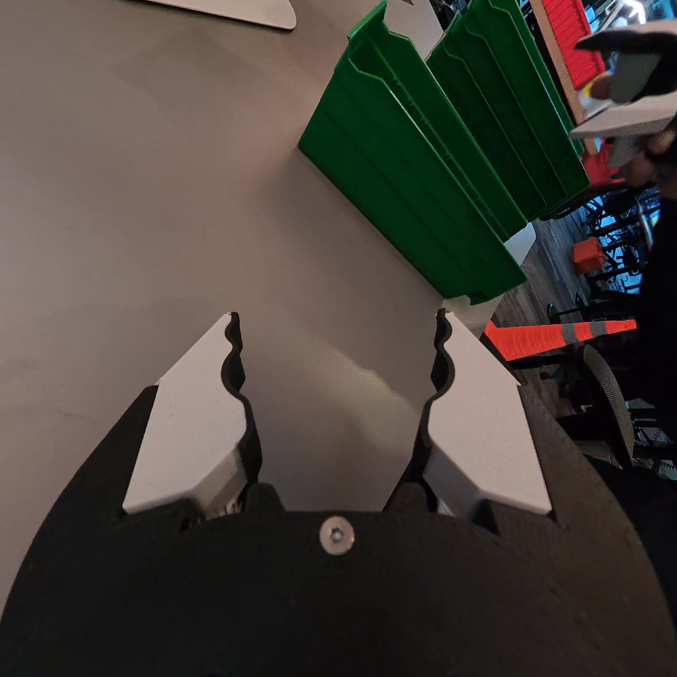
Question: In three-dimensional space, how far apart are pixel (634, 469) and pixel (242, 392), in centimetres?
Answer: 50.5 cm

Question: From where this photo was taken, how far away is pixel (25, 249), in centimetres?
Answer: 15.1 cm

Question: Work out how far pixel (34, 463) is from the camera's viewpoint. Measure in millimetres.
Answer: 136 mm

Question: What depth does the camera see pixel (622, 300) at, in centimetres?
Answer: 291.0 cm

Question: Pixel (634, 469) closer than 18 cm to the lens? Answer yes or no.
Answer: no

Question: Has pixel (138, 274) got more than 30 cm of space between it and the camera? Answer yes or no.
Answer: no

